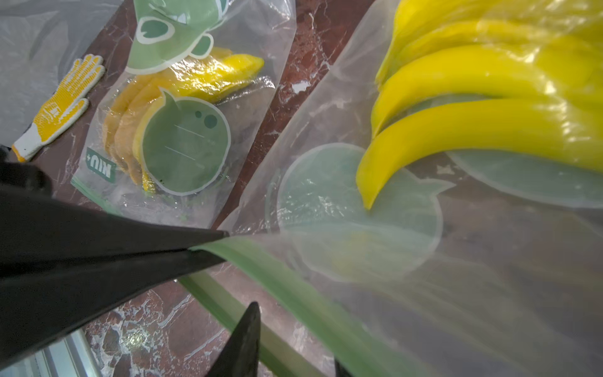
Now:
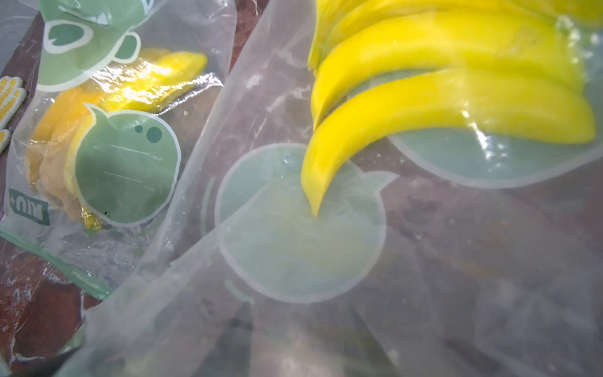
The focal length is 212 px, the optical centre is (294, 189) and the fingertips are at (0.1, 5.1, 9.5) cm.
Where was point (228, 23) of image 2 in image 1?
[288, 34]
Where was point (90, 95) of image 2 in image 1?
[165, 81]
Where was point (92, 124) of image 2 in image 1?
[162, 104]
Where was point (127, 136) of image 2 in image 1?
[188, 119]
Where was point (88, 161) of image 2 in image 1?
[154, 135]
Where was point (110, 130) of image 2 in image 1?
[176, 112]
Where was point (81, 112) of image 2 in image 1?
[155, 94]
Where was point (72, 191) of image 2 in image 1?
[137, 157]
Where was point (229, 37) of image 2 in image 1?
[286, 46]
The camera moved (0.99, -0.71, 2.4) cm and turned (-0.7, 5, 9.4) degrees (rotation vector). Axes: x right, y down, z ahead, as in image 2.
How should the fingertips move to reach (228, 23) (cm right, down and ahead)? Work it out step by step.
Same point in image 1: (288, 34)
Lens distortion: small, but non-square pixels can throw off triangulation
Estimated depth ≈ 20.0 cm
Right of the camera ≈ -6.2 cm
Down from the camera ≈ -14.7 cm
Offset = (right, down, depth) - fingertips = (-6.2, -14.7, 20.0) - (0.1, 5.1, 9.5) = (-6.3, -19.8, 10.5) cm
Would closing now pinch that exact spot? no
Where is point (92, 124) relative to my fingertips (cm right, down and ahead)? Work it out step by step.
Same point in image 1: (162, 104)
Lens distortion: small
With the camera's turn undone = (162, 104) rotated by (0.7, -5, -9.4) degrees = (121, 121)
Shift in x = 121 - 92 = 29 px
Pixels from centre = 121 - 294 = -173 px
Depth = (focal length · move right - pixels from centre · move ahead) / shift = (212 · 0.99 - (-173) · 2.4) / 29 = (209.88 - (-415.2)) / 29 = 625.08 / 29 = 21.6 cm
Right of the camera ≈ -20.7 cm
Down from the camera ≈ -6.3 cm
Offset = (right, down, depth) - fingertips = (-20.7, -6.3, 21.6) - (0.1, 5.1, 9.5) = (-20.8, -11.4, 12.1) cm
Would closing now pinch that exact spot? no
